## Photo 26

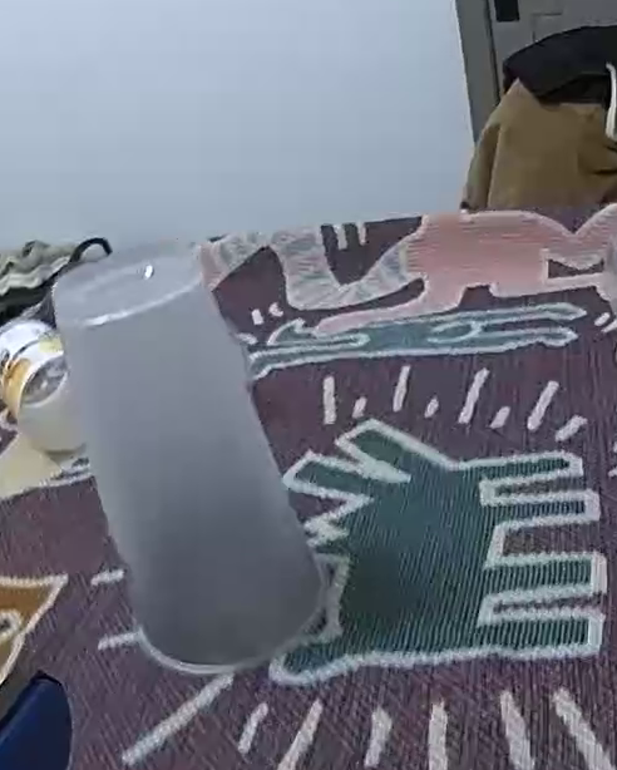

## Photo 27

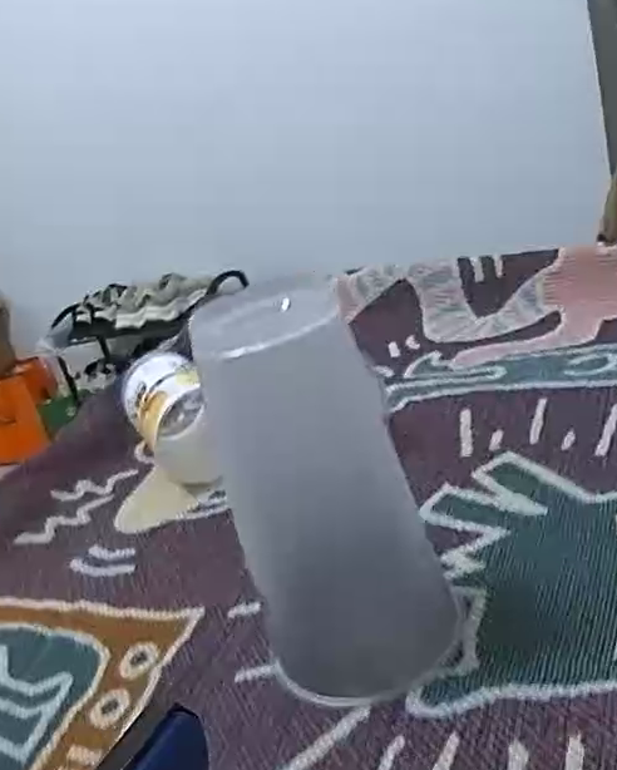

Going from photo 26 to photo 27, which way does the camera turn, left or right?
Left.
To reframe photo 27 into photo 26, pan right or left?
Right.
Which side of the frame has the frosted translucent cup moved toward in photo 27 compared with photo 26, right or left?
Right.
